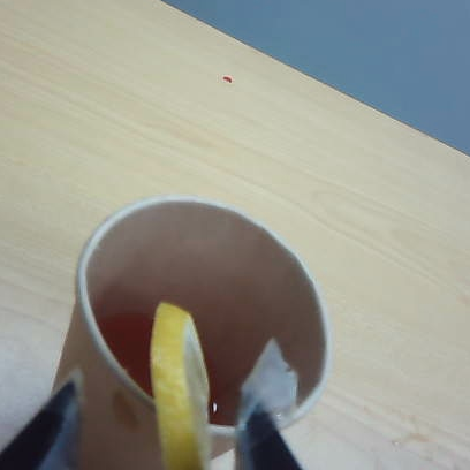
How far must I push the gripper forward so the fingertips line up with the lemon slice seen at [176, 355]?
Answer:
0.7 centimetres.
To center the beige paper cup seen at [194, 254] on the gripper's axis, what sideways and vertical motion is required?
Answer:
0.4 centimetres right, then 2.4 centimetres down.
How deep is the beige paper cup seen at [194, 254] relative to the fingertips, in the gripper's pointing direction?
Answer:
8.1 centimetres.
